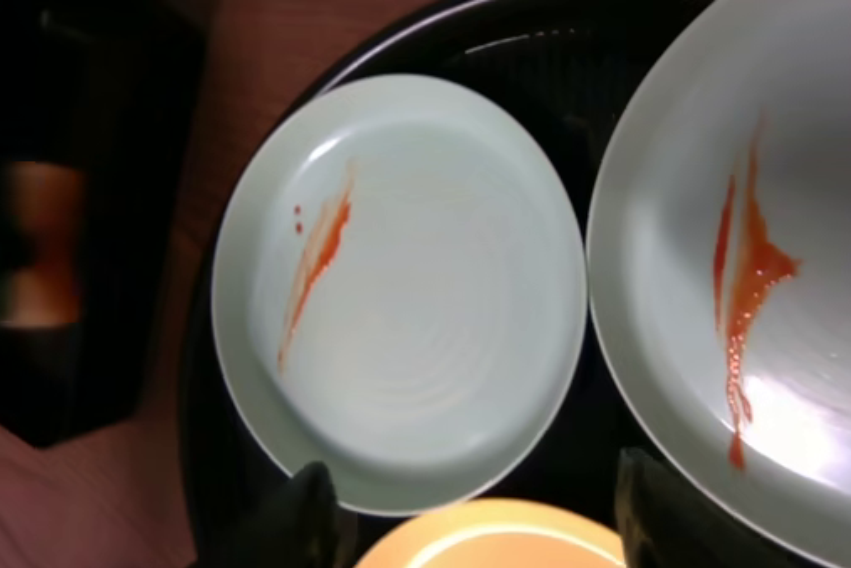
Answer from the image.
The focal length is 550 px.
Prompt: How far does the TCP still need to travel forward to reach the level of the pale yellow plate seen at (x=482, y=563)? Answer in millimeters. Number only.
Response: 86

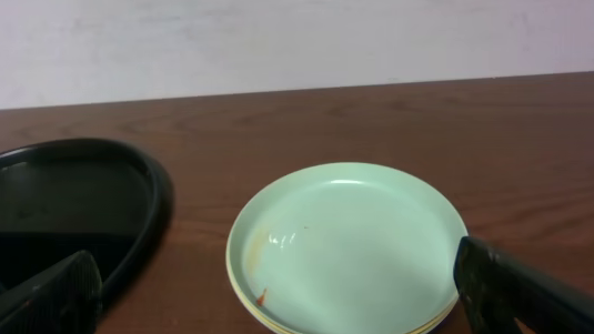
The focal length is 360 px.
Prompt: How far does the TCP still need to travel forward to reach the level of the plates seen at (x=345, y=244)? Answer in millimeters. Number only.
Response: 170

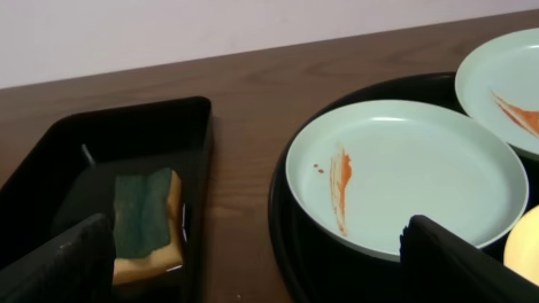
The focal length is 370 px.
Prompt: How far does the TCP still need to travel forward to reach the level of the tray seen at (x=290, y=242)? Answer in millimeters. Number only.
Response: 136

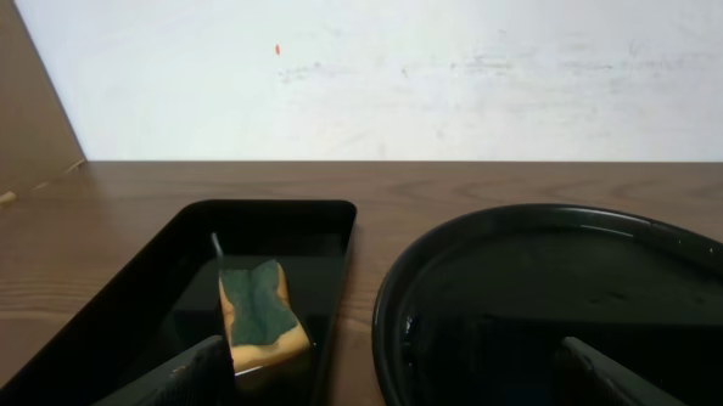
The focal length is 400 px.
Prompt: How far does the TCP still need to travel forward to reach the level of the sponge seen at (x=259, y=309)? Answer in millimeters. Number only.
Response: 167

